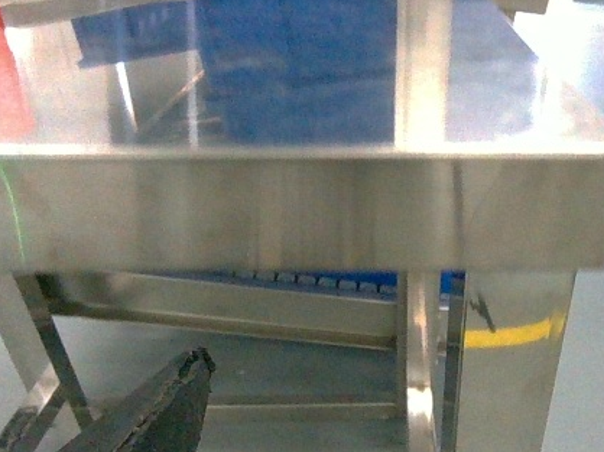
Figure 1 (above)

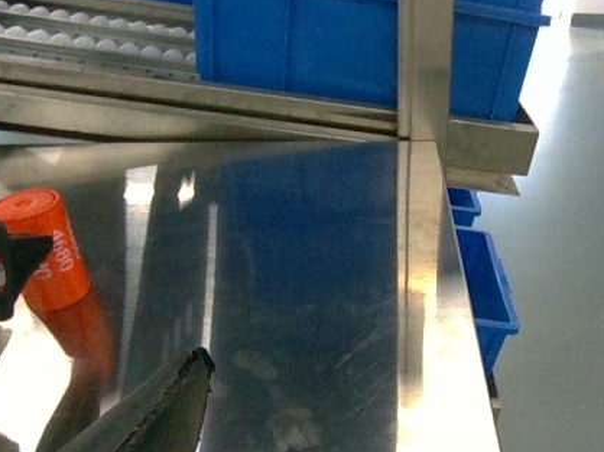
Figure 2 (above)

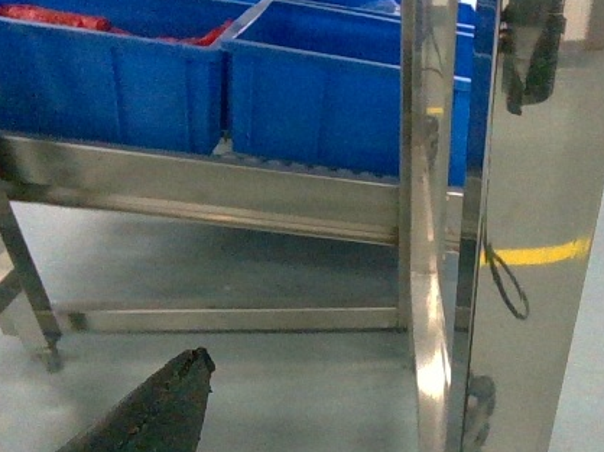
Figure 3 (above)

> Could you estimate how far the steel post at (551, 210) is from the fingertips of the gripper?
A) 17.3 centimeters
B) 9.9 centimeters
B
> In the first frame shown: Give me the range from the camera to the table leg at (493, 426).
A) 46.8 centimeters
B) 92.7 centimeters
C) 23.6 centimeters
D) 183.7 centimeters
C
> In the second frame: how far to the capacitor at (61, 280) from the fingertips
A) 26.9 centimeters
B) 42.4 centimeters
B
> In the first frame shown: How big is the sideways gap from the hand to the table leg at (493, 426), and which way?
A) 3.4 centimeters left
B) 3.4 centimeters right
B
